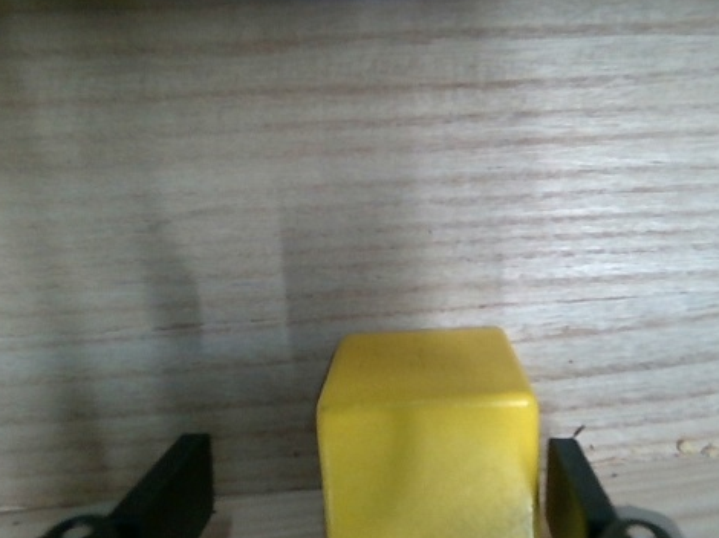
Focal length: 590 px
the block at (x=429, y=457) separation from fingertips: 0.034 meters.
